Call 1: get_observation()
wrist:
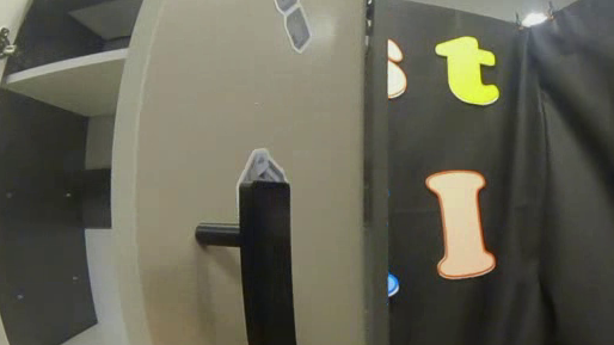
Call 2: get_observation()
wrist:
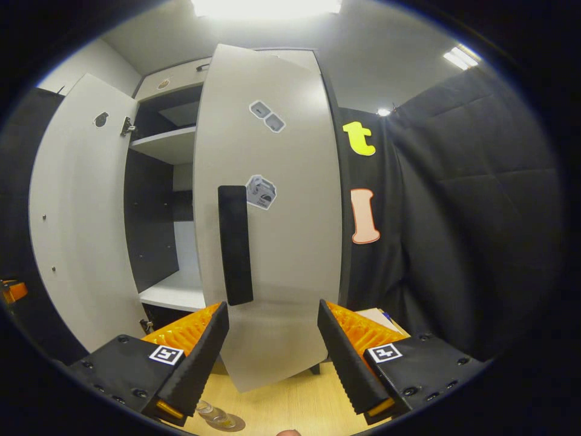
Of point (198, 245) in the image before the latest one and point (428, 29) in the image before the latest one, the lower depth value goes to point (198, 245) in the image before the latest one.
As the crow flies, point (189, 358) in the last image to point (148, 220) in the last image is 21.7 inches.
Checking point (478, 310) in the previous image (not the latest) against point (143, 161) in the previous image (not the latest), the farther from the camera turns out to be point (478, 310) in the previous image (not the latest).
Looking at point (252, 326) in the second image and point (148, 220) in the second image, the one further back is point (148, 220) in the second image.
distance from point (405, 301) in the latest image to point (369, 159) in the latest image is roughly 38.8 inches
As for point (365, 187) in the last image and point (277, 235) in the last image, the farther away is point (365, 187) in the last image.
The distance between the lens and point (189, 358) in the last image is 2.3 inches.
